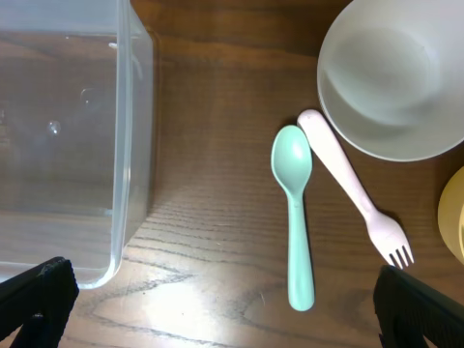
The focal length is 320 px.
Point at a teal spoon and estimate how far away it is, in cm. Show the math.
Position in the image: (291, 156)
Opposite edges: (287, 126), (306, 309)
Size in the image = √((306 − 287)² + (309 − 126)²) = 184 px
Physical size ≈ 16.1 cm
Distance from the camera = focal length × physical size / size in the image = 320 × 16.1 / 184 = 28.0 cm
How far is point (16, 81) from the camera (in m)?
0.272
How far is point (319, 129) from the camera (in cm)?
25.6
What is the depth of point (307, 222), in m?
0.270
